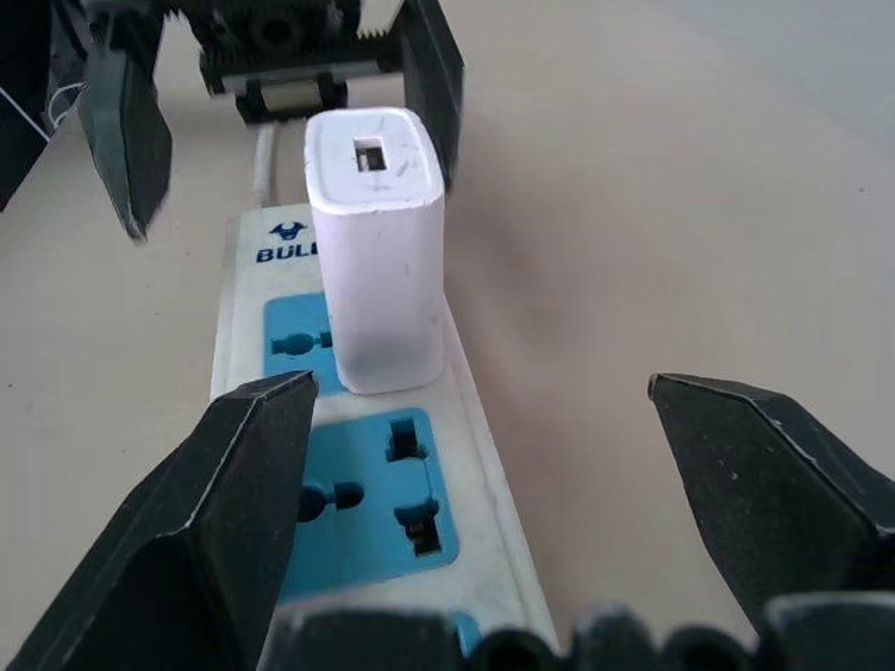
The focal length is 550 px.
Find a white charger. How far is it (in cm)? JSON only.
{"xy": [374, 178], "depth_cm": 9.8}
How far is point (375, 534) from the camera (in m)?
0.10
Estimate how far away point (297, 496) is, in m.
0.09
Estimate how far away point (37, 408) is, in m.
0.16
